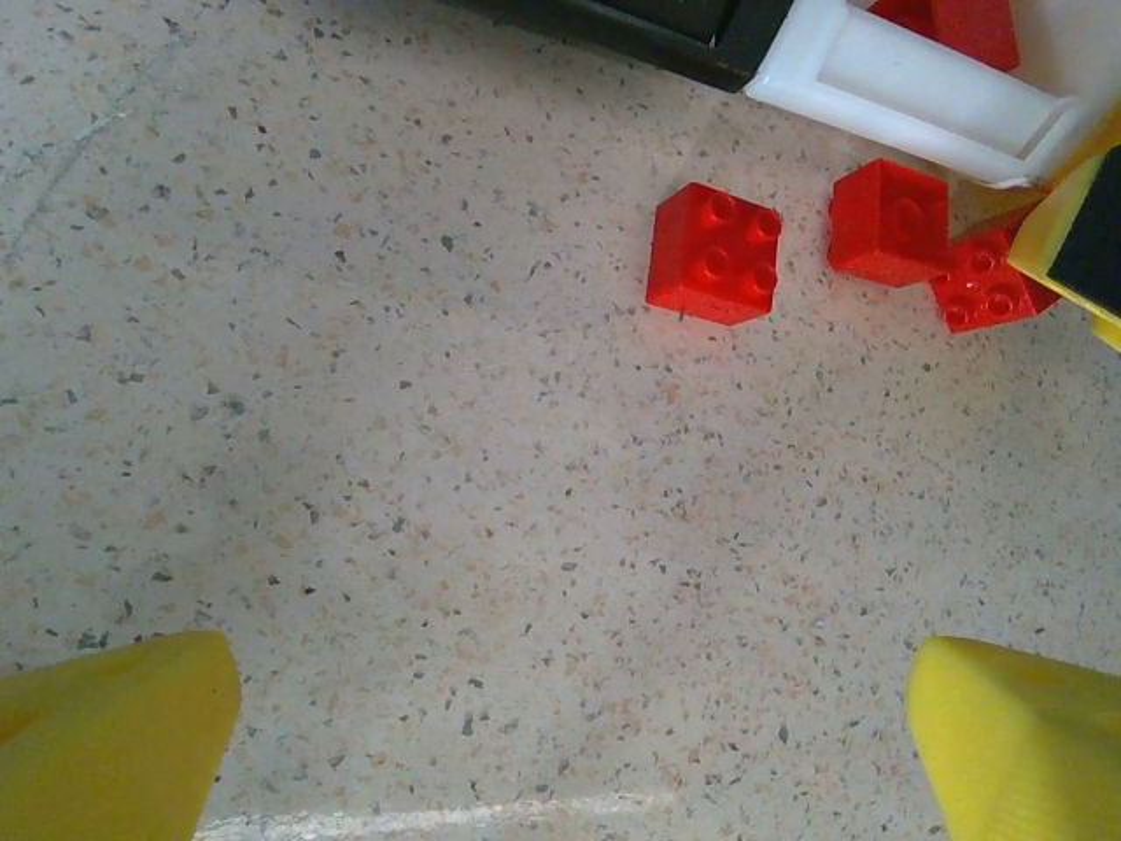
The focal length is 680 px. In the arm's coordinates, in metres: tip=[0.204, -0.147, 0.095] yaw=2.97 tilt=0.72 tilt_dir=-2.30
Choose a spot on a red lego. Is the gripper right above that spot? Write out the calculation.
Red lego: pixel (713, 254)
Spot straight below the gripper: (428, 592)
Offset right in the picture: about 0.069 m
Offset up in the picture: about 0.089 m
Picture right, in the arm's axes = (cos(yaw), sin(yaw)) = (cos(2.97), sin(2.97)) = (-0.985, 0.171)
Picture up, in the arm's axes = (-sin(yaw), cos(yaw)) = (-0.171, -0.985)
Move = offset right * picture right + offset up * picture up = 0.069 * (-0.985, 0.171) + 0.089 * (-0.171, -0.985) = (-0.083, -0.076) m
Target = tip + move = (0.204, -0.147) + (-0.083, -0.076) = (0.121, -0.223) m
Distance to move = sqrt((-0.083)^2 + (-0.076)^2) = 0.113 m
Lined up (within 0.02 m)? 0.113 >= 0.02, so no
